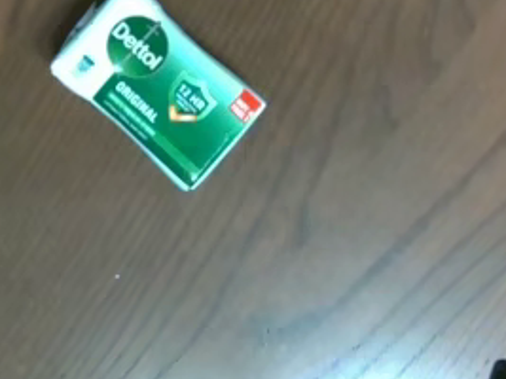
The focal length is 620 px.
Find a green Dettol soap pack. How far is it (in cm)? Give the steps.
Pixel: (133, 63)
Opposite edges: (83, 17), (229, 146)
Size in the image = √((229 − 83)² + (146 − 17)²) = 195 px
Physical size ≈ 8.8 cm
Depth = focal length × physical size / size in the image = 620 × 8.8 / 195 = 28.0 cm
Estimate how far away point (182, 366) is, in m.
0.320
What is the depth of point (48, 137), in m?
0.306
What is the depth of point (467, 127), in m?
0.315
